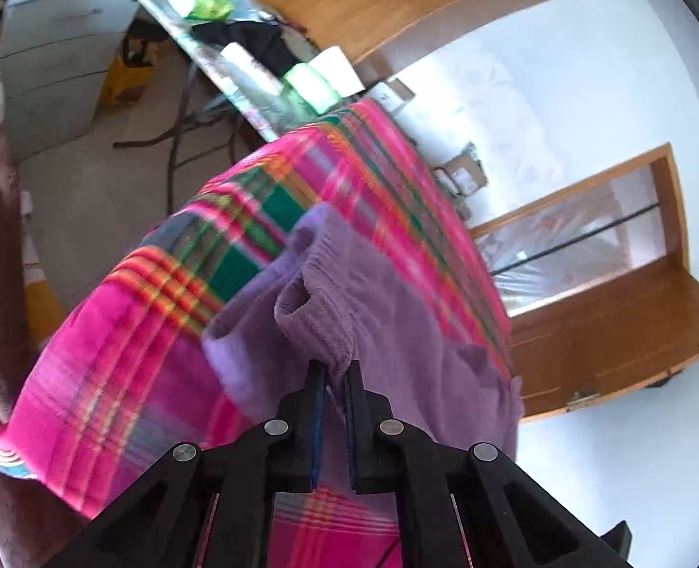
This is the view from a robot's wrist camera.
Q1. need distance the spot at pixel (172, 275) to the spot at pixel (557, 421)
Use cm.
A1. 179.1 cm

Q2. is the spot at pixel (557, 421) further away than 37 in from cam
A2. Yes

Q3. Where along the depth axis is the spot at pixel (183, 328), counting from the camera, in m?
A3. 0.133 m

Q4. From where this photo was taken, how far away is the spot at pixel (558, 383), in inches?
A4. 46.1 in

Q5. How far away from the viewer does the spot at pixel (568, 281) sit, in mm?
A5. 1723 mm

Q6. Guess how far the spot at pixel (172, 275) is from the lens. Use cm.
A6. 13.6 cm

